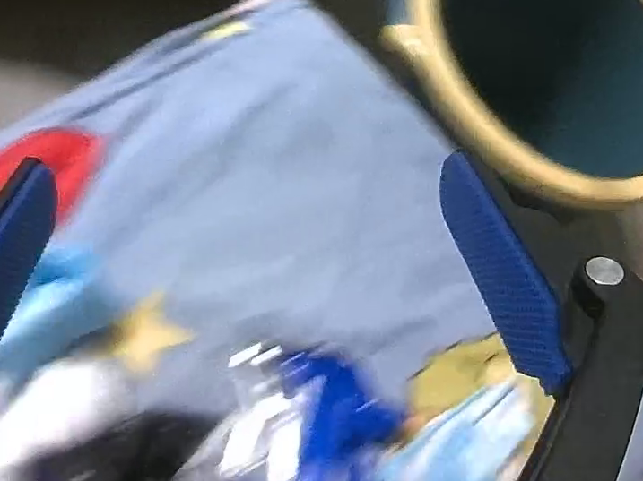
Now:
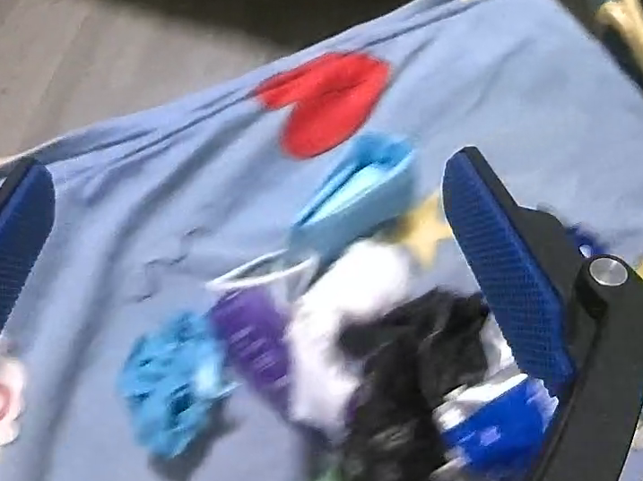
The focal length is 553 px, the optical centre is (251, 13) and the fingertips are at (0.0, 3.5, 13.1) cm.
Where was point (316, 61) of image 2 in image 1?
[13, 144]
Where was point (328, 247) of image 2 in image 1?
[19, 369]
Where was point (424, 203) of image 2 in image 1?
[139, 308]
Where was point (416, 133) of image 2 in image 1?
[128, 224]
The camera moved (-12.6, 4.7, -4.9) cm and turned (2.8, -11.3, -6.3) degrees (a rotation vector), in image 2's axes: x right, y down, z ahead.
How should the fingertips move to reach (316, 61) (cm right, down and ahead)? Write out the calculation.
In image 1: (13, 144)
Lens distortion: too large to triangulate
Depth ≈ 35.7 cm
Right of the camera = (x - centre x) * depth / focal length = (316 - 251) * 35.7 / 553 = 4.2 cm
Down from the camera = (y - centre y) * depth / focal length = (61 - 13) * 35.7 / 553 = 3.1 cm
Offset = (right, down, depth) - fingertips = (4.2, 3.1, 35.7) - (0.0, 3.5, 13.1) = (4.2, -0.4, 22.6) cm
Between the fingers? no
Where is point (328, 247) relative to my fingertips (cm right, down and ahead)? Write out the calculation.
In image 1: (19, 369)
Lens distortion: too large to triangulate
Depth ≈ 25.8 cm
Right of the camera ≈ 3.9 cm
Down from the camera ≈ 11.8 cm
Offset = (right, down, depth) - fingertips = (3.9, 11.8, 25.8) - (0.0, 3.5, 13.1) = (3.9, 8.3, 12.7) cm
Between the fingers? no
